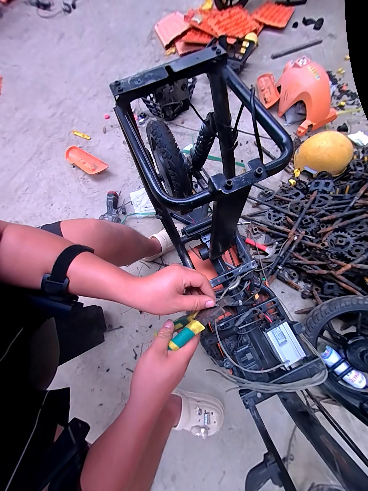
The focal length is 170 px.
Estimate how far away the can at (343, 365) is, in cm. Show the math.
Endpoints: (321, 351), (365, 388)
True size: about 21.6 cm
Size in pixels = sqrt((365 - 321)^2 + (388 - 351)^2) = 57 px
Distance = focal length * true size / size in pixels = 170 * 21.6 / 57 = 64.4 cm
